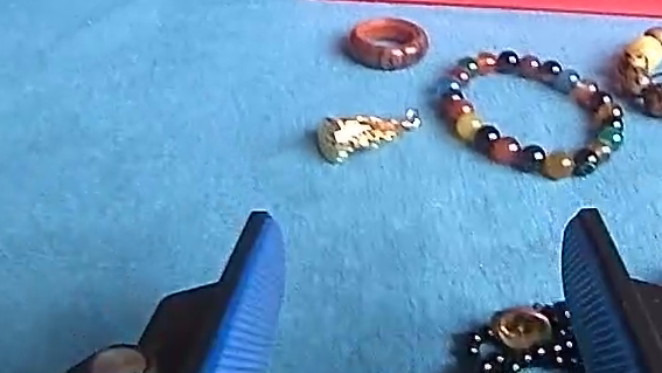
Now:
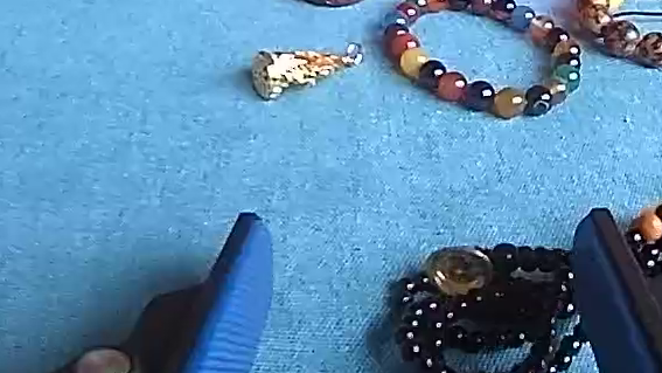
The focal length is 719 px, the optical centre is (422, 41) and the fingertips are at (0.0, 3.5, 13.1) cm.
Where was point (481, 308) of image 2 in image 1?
[542, 360]
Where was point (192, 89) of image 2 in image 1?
[261, 153]
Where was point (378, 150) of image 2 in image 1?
[440, 211]
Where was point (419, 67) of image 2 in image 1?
[474, 131]
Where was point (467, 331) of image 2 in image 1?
out of view
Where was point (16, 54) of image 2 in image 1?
[88, 115]
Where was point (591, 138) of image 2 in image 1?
[634, 197]
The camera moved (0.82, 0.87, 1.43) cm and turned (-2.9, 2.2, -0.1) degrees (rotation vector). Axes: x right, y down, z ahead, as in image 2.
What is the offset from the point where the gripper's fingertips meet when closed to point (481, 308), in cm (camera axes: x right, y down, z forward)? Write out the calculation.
Same point in image 1: (542, 360)
Lens distortion: too large to triangulate
Depth by eye ≈ 12.4 cm
Right of the camera ≈ 1.1 cm
Down from the camera ≈ 4.8 cm
Offset = (right, down, depth) - fingertips = (1.1, 4.8, 12.4) - (0.0, 3.5, 13.1) = (1.1, 1.3, -0.7) cm
Between the fingers? maybe
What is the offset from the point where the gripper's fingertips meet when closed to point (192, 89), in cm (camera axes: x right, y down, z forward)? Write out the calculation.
Same point in image 1: (261, 153)
Lens distortion: too large to triangulate
Depth by eye ≈ 18.4 cm
Right of the camera ≈ -6.1 cm
Down from the camera ≈ 1.3 cm
Offset = (right, down, depth) - fingertips = (-6.1, 1.3, 18.4) - (0.0, 3.5, 13.1) = (-6.1, -2.2, 5.3) cm
Between the fingers? no
